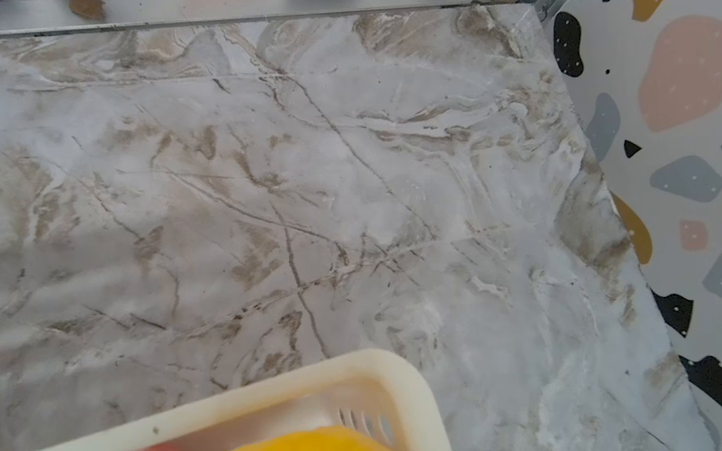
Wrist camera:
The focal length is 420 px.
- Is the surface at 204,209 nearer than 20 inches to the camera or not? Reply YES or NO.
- YES
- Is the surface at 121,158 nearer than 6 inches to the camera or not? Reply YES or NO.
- NO
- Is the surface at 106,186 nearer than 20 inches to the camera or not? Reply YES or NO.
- YES
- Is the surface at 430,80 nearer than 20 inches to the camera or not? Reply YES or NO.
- YES
